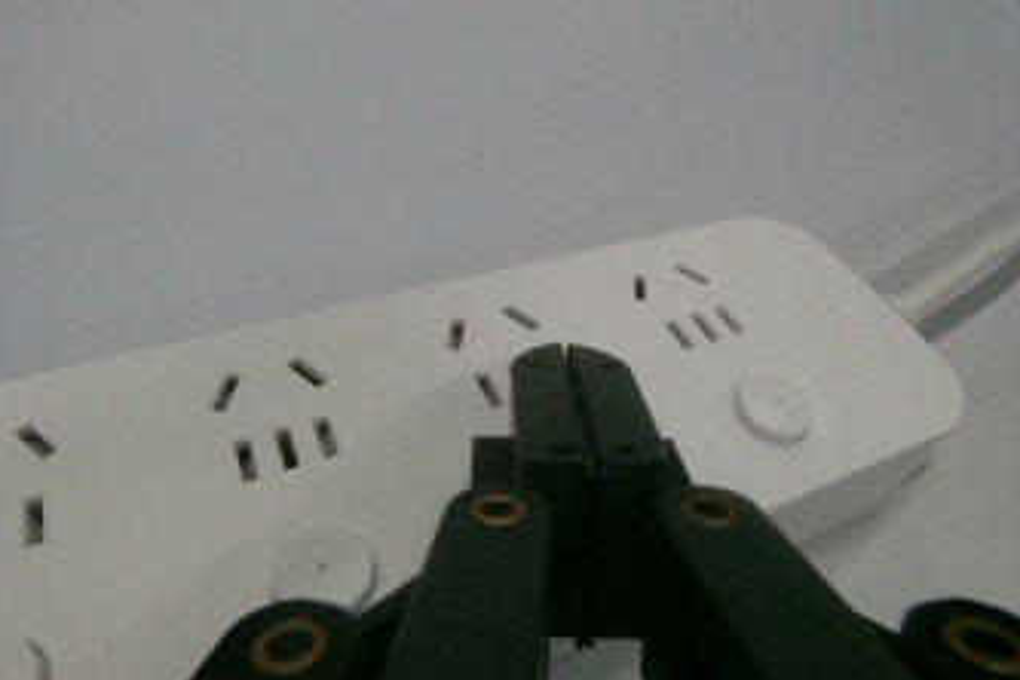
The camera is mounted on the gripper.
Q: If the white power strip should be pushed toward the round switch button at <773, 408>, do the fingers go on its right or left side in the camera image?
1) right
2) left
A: 2
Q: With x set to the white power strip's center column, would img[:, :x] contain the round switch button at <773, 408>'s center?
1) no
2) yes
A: 1
